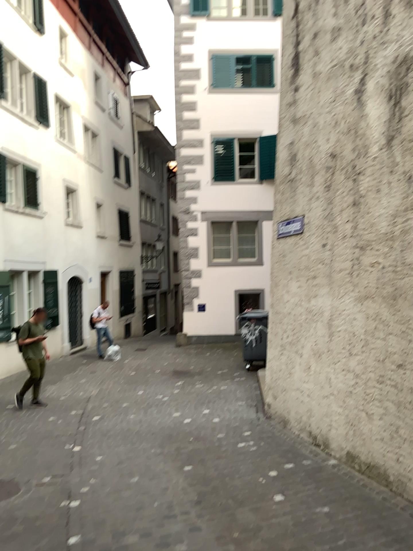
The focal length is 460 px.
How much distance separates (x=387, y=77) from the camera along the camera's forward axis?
3.90 metres

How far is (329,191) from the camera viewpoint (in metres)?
4.97

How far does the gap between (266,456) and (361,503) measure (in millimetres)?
1380

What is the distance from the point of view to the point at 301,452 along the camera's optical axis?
192 inches

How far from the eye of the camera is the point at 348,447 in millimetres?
4363

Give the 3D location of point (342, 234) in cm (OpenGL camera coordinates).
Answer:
(136, 40, -462)

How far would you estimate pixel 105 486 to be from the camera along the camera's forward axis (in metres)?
4.45

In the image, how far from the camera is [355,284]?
4.32 m

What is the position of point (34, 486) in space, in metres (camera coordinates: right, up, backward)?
(-1.71, -2.10, -4.54)

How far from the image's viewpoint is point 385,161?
12.7ft

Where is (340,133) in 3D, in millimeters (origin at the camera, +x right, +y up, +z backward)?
(1363, 1444, -4719)

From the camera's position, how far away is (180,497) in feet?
13.4

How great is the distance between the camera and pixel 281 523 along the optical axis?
3.44 metres

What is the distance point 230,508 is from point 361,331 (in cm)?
190
